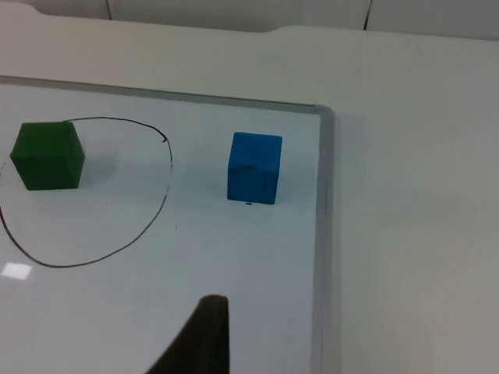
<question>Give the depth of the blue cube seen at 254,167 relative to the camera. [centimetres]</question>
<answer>44.5</answer>
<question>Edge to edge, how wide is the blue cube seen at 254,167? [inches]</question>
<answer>1.9</answer>
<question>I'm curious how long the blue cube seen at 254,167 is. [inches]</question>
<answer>2.8</answer>
